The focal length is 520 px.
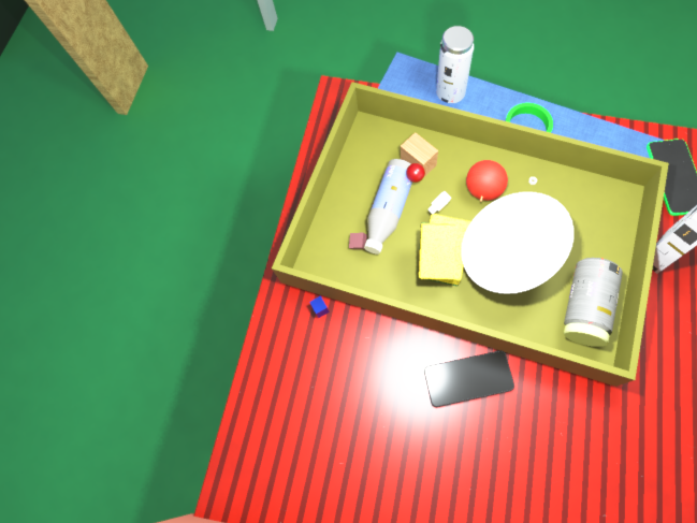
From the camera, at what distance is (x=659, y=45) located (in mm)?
2114

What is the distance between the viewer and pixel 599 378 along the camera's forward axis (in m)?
0.82

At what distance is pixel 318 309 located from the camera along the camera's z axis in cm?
89.6

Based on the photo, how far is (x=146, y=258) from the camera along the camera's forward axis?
197.9 centimetres

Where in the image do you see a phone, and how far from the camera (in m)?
[679,175], 0.941 m

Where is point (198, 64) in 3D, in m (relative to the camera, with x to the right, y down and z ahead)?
(-0.635, -0.837, 2.284)

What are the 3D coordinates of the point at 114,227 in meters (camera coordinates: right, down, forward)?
(-0.870, -0.129, 2.038)

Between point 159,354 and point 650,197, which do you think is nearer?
point 650,197

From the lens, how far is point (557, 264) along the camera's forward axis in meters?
0.78

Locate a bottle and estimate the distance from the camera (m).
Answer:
(388, 204), 0.922 m

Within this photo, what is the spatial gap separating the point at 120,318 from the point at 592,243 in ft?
5.25

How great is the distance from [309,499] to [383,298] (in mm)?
334

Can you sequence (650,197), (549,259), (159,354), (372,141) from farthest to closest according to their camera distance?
(159,354)
(372,141)
(650,197)
(549,259)

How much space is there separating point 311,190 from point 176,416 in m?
1.16

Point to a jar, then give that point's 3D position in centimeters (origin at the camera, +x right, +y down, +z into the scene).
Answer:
(593, 302), at (39.3, 6.6, 80.3)

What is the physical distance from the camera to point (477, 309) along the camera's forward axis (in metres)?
0.89

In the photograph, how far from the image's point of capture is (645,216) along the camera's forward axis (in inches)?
34.94

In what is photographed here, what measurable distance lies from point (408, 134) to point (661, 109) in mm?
1546

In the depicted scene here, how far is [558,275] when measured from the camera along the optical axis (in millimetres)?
901
